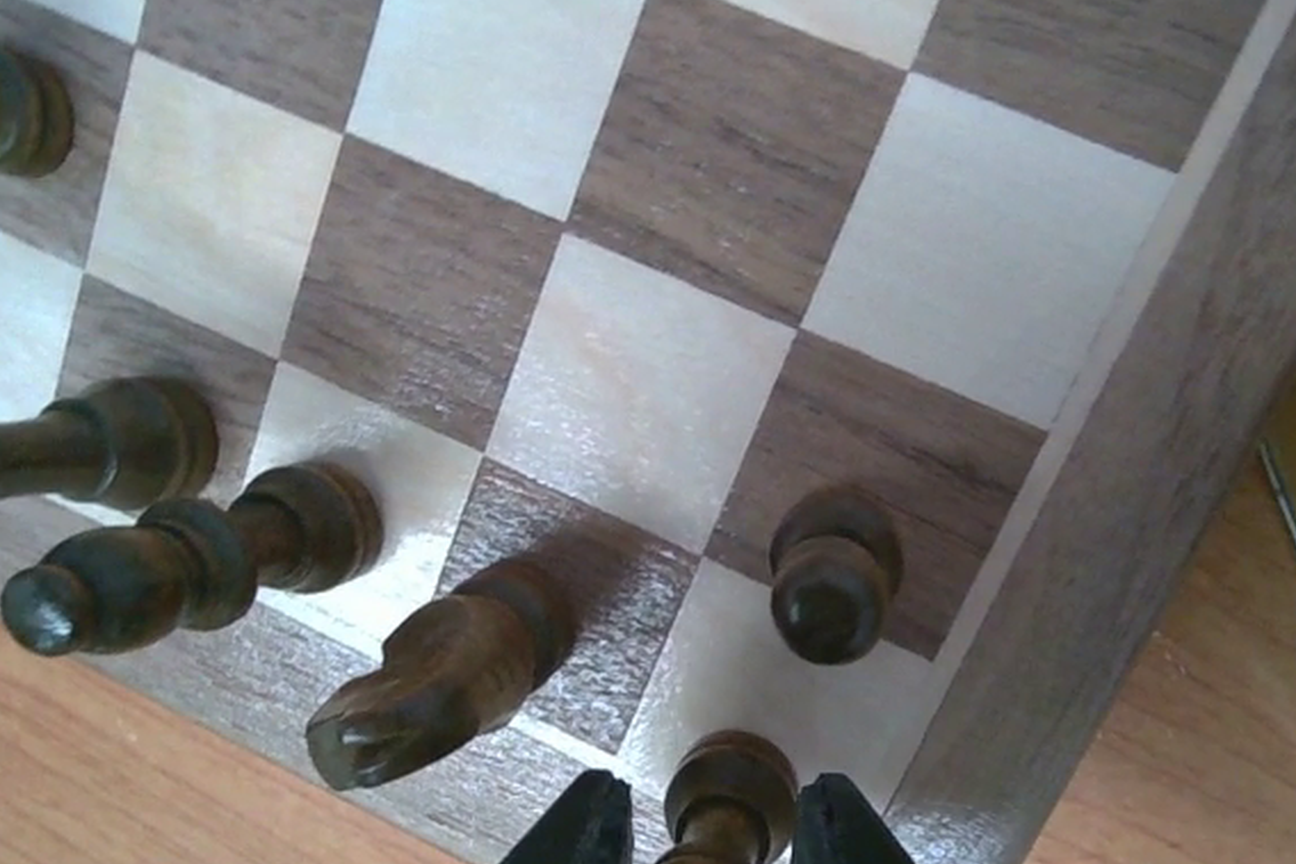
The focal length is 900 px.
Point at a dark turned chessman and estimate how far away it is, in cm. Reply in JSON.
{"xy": [108, 591], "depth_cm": 8.1}
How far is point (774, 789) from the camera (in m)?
0.107
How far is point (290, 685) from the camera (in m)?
0.124
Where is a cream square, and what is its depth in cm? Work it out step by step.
Position in the image: (646, 375)
Edges: (522, 347), (747, 441)
Apparent span = sqrt((747 - 522)**2 + (441 - 347)**2) = 244 px
Physical span ~ 3.0 cm
Depth = focal length * physical span / apparent span = 900 * 3.0 / 244 = 11.1 cm
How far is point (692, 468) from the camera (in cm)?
10.9
